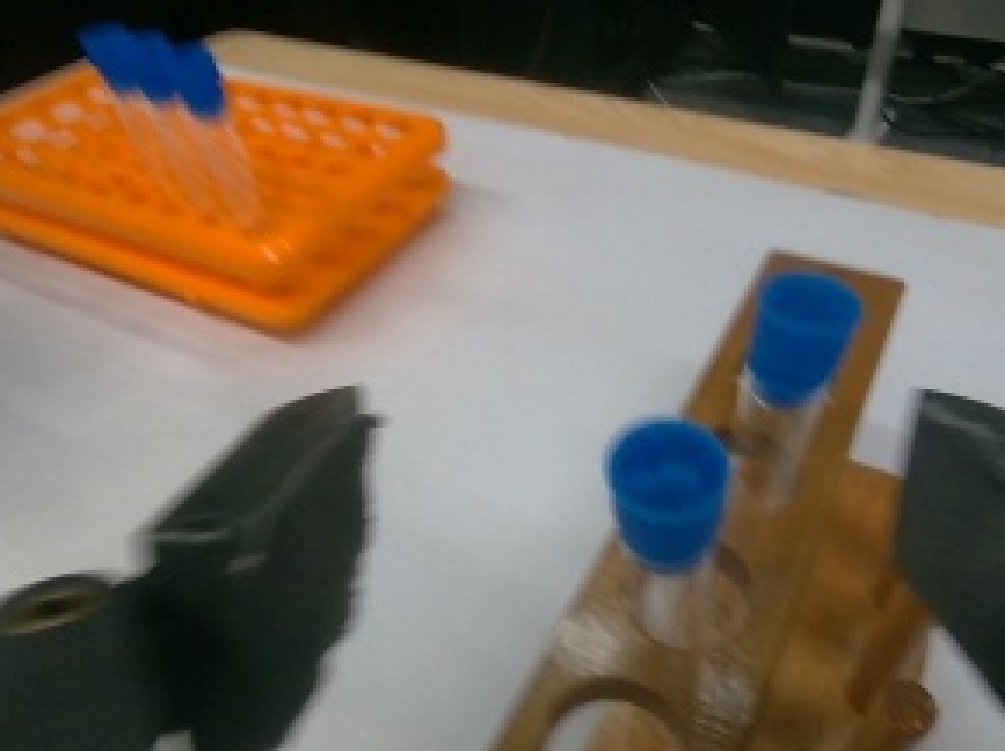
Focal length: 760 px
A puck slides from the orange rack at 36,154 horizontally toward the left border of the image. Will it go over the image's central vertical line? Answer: no
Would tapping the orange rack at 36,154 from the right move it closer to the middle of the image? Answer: no
